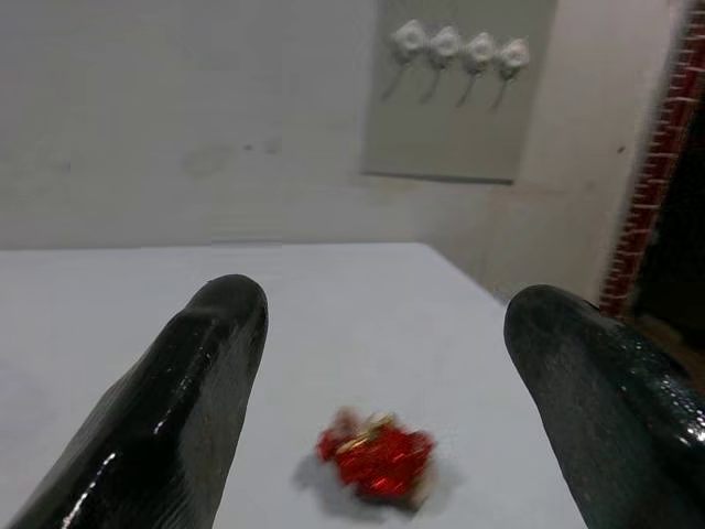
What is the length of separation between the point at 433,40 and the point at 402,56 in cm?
5.6

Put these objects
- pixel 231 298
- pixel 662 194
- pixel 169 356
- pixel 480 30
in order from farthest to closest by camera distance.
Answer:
pixel 662 194, pixel 480 30, pixel 231 298, pixel 169 356

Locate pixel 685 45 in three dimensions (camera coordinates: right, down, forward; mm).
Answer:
(617, -400, 815)

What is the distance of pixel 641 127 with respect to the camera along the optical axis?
870mm

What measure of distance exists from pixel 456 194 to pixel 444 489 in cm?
61.6

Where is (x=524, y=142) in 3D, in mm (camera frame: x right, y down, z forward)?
(321, -223, 821)

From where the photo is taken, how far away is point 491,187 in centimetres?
83.8

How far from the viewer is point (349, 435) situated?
289 millimetres

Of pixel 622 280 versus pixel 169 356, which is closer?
pixel 169 356

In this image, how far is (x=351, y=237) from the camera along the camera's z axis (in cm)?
83.2

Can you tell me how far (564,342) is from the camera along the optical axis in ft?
0.257

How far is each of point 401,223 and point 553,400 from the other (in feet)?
2.484

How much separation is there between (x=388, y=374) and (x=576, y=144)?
2.211 feet

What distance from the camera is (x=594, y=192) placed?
35.31 inches

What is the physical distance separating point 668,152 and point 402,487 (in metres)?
0.905

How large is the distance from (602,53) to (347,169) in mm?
513

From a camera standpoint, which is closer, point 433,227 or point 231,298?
point 231,298

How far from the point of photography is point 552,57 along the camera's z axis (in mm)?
781

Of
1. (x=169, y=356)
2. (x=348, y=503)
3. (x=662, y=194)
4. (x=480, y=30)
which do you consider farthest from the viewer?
(x=662, y=194)

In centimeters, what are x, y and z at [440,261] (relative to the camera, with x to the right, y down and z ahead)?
(15.4, -0.3, 77.5)

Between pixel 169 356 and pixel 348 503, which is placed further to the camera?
pixel 348 503

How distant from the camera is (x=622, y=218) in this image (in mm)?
907

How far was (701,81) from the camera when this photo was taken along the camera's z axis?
83.0 cm
